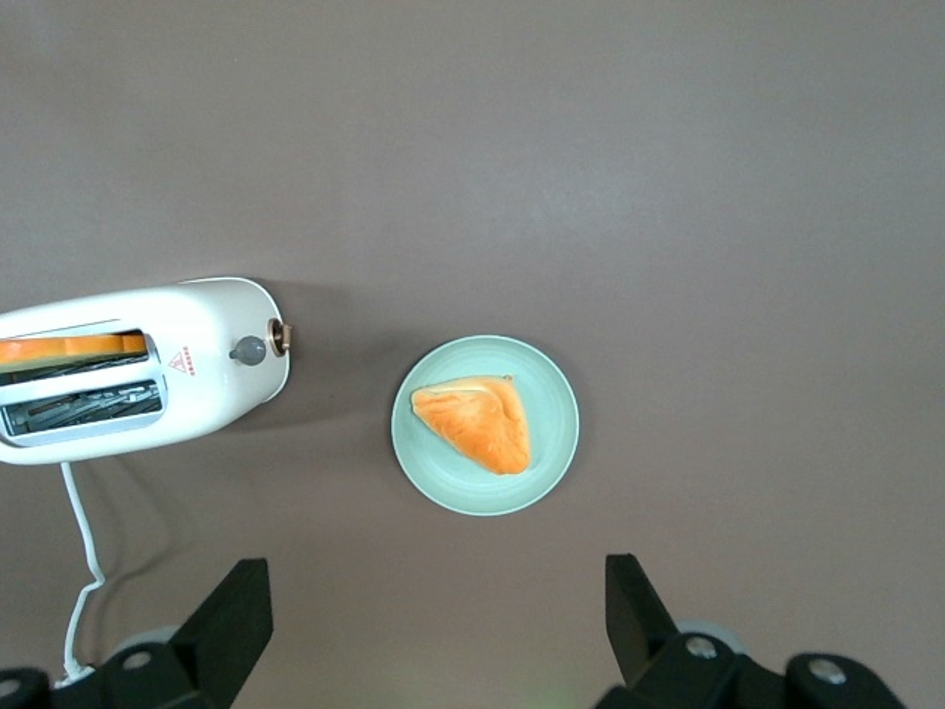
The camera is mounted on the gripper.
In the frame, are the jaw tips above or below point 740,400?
below

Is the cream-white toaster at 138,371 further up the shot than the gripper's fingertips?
yes

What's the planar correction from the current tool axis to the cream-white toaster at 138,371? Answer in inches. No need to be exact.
10 to the left / 0 up

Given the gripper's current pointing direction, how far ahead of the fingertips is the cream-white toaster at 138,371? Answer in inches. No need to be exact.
12

